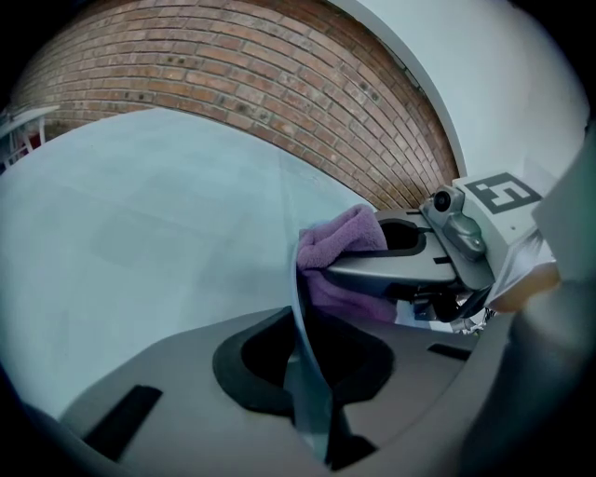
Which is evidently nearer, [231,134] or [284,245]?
[284,245]

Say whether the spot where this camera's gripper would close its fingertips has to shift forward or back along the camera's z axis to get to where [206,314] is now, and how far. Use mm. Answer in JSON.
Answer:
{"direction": "back", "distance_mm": 26}

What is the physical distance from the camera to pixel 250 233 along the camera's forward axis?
0.514 feet

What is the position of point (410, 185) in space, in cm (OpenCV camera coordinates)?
(74.0, -33.6, 75.7)

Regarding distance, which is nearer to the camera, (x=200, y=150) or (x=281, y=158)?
(x=200, y=150)

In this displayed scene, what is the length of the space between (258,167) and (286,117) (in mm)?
371

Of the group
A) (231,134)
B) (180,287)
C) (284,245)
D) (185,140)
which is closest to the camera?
(180,287)

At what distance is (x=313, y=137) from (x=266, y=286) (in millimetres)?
638

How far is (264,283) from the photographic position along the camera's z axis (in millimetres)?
126

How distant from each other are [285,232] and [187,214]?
4.72 inches

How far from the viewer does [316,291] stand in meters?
0.119

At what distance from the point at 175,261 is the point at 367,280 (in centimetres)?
14.9

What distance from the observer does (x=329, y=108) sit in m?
0.453

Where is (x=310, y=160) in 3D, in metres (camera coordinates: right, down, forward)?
(0.058, -0.355, 0.610)

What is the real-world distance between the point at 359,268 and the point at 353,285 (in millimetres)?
14

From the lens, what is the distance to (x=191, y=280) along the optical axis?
0.302ft

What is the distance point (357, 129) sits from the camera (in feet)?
1.705

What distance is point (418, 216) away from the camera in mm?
114

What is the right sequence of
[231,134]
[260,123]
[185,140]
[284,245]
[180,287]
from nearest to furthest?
1. [180,287]
2. [284,245]
3. [185,140]
4. [231,134]
5. [260,123]

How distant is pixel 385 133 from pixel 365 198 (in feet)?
1.251

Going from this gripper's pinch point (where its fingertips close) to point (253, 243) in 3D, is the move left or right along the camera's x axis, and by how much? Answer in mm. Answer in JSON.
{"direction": "left", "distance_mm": 56}

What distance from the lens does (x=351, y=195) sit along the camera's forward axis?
24.05 inches

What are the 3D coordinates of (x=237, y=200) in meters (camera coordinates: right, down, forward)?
(-0.083, -0.049, 0.181)

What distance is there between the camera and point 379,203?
83.8 centimetres

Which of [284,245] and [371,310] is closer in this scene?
[371,310]

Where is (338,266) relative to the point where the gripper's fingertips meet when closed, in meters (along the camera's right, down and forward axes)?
(0.022, -0.031, -0.010)

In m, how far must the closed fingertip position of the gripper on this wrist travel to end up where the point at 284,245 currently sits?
0.080
